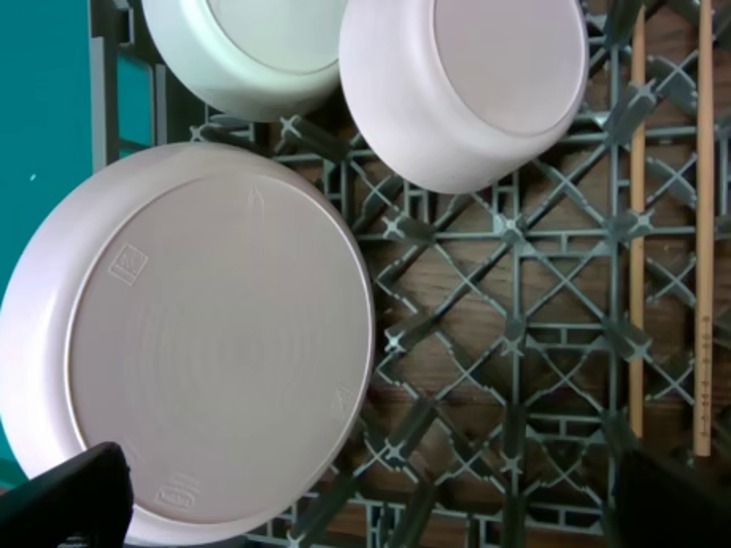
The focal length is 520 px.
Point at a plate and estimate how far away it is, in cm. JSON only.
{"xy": [204, 334], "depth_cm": 21.5}
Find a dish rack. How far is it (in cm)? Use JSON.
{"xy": [506, 318], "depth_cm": 30.4}
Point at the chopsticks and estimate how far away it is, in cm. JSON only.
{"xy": [700, 239], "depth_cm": 26.3}
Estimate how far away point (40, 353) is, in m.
0.174
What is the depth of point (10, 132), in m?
0.426
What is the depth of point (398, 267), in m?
0.321
